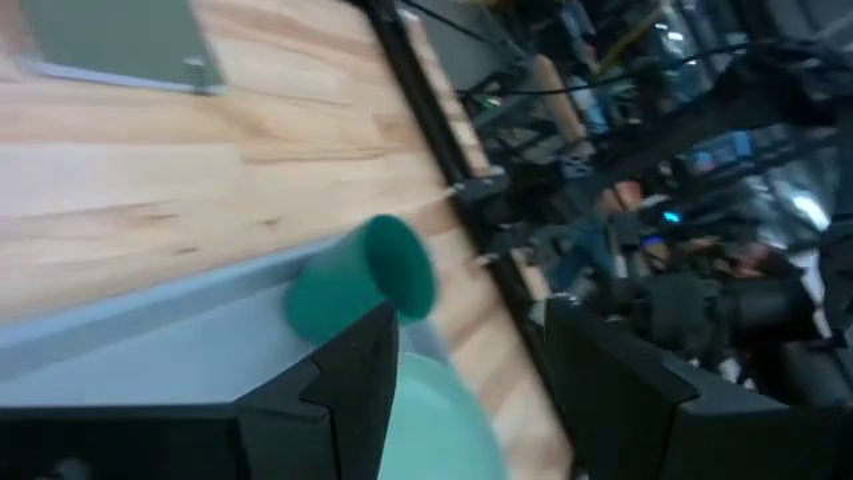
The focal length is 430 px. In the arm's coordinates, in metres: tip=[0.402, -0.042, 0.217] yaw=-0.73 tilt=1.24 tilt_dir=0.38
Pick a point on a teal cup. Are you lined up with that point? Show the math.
Teal cup: at (341, 278)
Going straight down, the gripper lands at: (102, 446)
Gap right in the image ≈ 0.073 m
Gap up in the image ≈ 0.110 m
Image right, in the arm's axes = (cos(yaw), sin(yaw)) = (cos(-0.73), sin(-0.73)) = (0.745, -0.667)
Image up, in the arm's axes = (-sin(yaw), cos(yaw)) = (0.667, 0.745)
Move = gap right × image right + gap up × image up = 0.073 × (0.745, -0.667) + 0.110 × (0.667, 0.745) = (0.128, 0.033) m
Goal = tip + move = (0.402, -0.042) + (0.128, 0.033) = (0.530, -0.009) m
Distance to move = √(0.128² + 0.033²) = 0.132 m
Lined up (within 0.02 m)? 0.132 ≥ 0.02, so no
